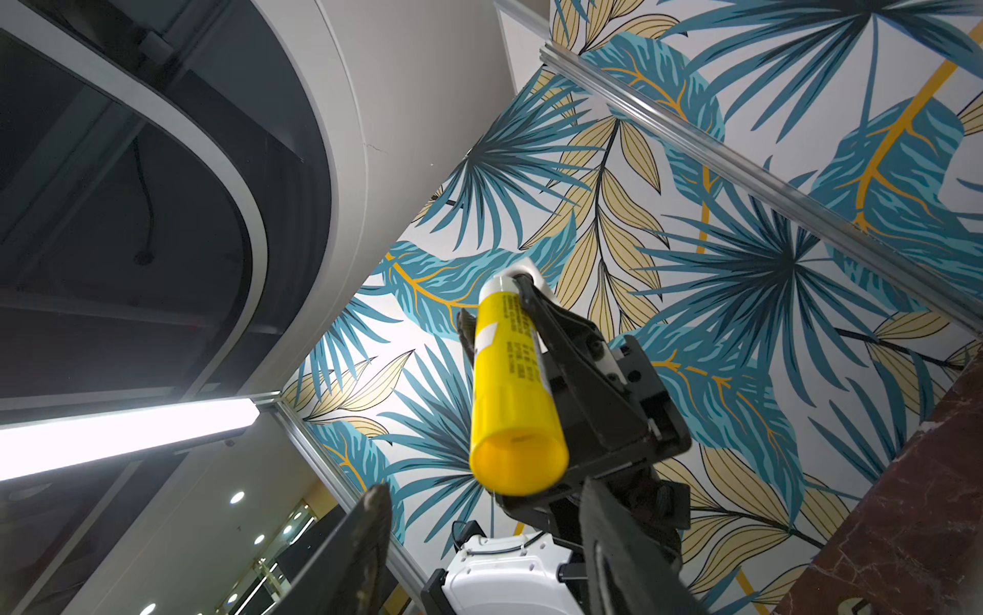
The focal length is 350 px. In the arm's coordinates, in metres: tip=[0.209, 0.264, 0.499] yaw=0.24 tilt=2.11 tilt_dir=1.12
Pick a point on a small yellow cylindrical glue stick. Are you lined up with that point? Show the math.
Small yellow cylindrical glue stick: at (520, 455)
Going straight down, the gripper lands at: (486, 500)
Gap right in the picture ≈ 0.014 m
Gap up in the picture ≈ -0.007 m (measured in the arm's xy plane; from this camera angle, the point appears above the landing spot)
Picture right, in the arm's axes = (cos(yaw), sin(yaw)) = (cos(0.24), sin(0.24)) = (0.971, 0.238)
Picture up, in the arm's axes = (-sin(yaw), cos(yaw)) = (-0.238, 0.971)
Move = gap right · picture right + gap up · picture up = 0.014 · (0.971, 0.238) + (-0.007) · (-0.238, 0.971) = (0.015, -0.003) m
New position = tip + move = (0.209, 0.264) + (0.015, -0.003) = (0.224, 0.261) m
Length of the move = √(0.015² + (-0.003)²) = 0.015 m
Lined up (within 0.02 m)? 0.015 < 0.02, so yes
